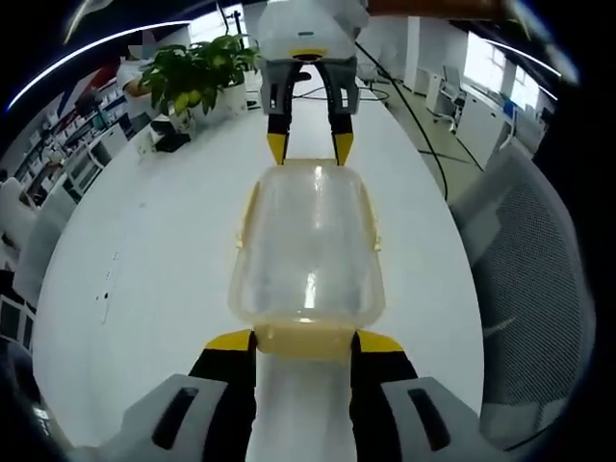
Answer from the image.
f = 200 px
> How far from the camera would you say the white table at (144,250) is?
27.0 centimetres
> How much is the distance from the white table at (144,250) to the spot at pixel (218,98)?
46.5 centimetres
> the camera and the spot at pixel (259,127) less than 30 centimetres apart? Answer yes or no.
No
> How far off is the spot at pixel (401,240) from whoever took this picture?
25.8 centimetres
> Depth of the spot at pixel (251,349) from the viewer?
9.0 centimetres
